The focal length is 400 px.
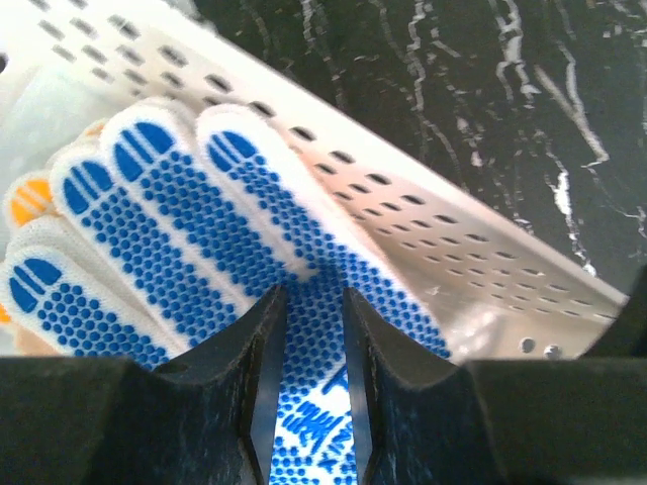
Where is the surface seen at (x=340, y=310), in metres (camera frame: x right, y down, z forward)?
(0.009, 0.024, 0.145)

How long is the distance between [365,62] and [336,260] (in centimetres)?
12.6

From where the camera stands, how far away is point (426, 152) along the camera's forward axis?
22.1cm

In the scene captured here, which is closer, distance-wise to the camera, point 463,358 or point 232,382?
point 232,382

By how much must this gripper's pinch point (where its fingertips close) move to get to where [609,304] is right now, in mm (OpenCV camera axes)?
(116, 4, 5)

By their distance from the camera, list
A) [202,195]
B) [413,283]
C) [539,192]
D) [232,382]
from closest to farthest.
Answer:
[232,382] → [202,195] → [413,283] → [539,192]

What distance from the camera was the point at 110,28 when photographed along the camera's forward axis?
115 millimetres

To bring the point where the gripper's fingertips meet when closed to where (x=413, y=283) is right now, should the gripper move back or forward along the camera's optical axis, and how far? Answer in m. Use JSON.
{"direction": "forward", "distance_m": 0.065}

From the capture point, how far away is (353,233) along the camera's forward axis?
14.2 cm

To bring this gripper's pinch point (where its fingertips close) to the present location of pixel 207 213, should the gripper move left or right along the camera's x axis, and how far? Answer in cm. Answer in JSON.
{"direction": "left", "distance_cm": 3.7}

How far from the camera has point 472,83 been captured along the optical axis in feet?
0.76

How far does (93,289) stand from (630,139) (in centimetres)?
33.4

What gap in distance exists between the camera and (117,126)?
128mm

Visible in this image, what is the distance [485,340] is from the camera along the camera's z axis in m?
0.23

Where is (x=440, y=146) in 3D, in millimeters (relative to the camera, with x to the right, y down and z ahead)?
(71, -57, 224)

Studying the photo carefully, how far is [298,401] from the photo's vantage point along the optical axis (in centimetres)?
14.5

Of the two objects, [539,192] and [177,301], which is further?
[539,192]

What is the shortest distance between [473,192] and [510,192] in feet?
0.09

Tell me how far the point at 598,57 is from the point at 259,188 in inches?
10.56

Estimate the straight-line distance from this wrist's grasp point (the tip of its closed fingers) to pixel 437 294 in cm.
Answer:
9.6

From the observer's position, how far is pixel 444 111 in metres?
0.23

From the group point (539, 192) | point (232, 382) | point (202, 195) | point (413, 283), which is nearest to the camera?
point (232, 382)

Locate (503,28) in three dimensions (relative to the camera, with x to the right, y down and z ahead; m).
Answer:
(0.115, -0.133, 0.240)

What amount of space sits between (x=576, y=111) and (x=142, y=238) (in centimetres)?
27.3

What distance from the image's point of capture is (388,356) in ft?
0.27

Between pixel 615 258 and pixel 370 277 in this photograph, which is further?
pixel 615 258
